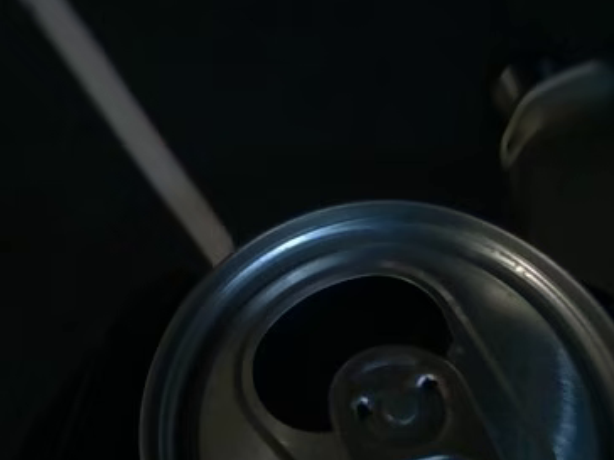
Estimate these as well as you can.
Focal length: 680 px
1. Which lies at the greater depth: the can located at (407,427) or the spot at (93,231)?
That's the spot at (93,231).
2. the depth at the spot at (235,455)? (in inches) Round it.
About 3 in.
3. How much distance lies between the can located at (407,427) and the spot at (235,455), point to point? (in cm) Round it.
About 2 cm, straight-line.
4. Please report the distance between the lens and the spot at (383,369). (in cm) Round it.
That's 7 cm.
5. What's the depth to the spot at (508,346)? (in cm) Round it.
About 8 cm from the camera.
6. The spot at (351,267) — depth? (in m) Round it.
Close to 0.09 m.
